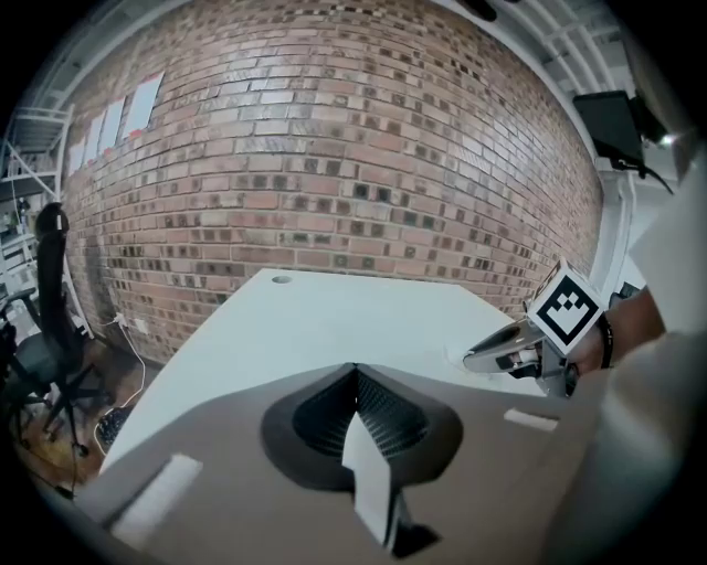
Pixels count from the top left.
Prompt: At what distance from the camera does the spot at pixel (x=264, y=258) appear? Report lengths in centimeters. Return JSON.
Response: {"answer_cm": 53.3}

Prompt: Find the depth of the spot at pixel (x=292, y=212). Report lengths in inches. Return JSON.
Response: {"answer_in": 19.4}

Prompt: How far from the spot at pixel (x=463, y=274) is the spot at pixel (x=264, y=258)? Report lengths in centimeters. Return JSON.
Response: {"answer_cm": 81.2}

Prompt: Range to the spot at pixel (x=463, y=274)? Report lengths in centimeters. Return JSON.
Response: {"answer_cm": 66.3}

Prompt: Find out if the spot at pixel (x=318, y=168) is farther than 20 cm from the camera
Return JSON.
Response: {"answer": true}

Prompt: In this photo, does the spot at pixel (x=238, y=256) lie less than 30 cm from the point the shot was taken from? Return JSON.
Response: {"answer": false}

